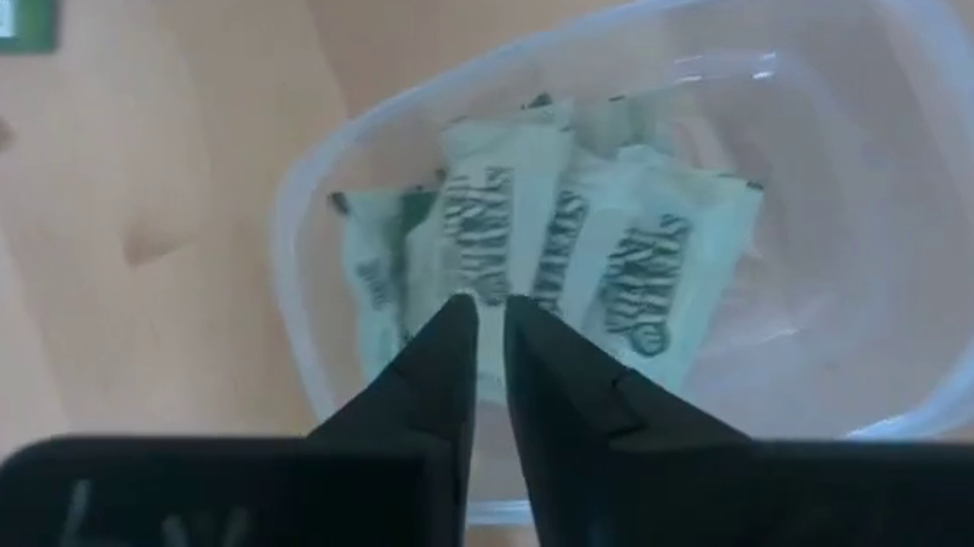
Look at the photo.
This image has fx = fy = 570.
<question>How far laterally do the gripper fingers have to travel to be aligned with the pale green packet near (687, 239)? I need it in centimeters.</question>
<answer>5 cm to the right</answer>
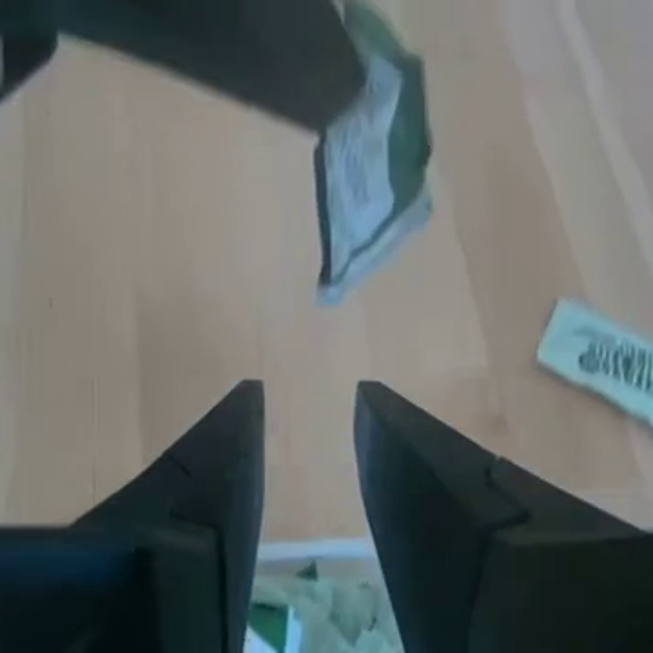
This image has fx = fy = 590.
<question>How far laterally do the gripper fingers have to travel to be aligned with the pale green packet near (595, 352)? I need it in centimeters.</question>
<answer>13 cm to the right</answer>
